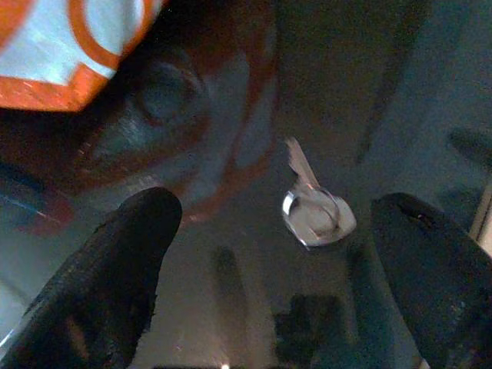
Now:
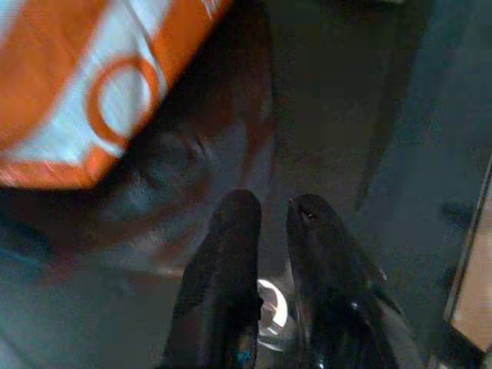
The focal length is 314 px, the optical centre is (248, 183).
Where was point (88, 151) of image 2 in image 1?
moved
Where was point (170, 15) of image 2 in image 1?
out of view
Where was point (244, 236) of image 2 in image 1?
on the gripper
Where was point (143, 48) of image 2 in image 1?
out of view
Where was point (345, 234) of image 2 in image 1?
on the gripper
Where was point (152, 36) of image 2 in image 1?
out of view
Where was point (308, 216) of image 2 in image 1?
on the gripper
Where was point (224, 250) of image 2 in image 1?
on the gripper
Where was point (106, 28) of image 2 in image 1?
out of view
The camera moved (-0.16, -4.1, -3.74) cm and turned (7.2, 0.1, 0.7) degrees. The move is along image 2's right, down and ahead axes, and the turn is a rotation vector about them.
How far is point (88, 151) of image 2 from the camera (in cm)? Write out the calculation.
In image 1: it moved, so can't triangulate
Depth ~ 19.1 cm
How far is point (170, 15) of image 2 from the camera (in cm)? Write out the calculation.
In image 1: out of view, so can't triangulate
Depth ~ 19.0 cm
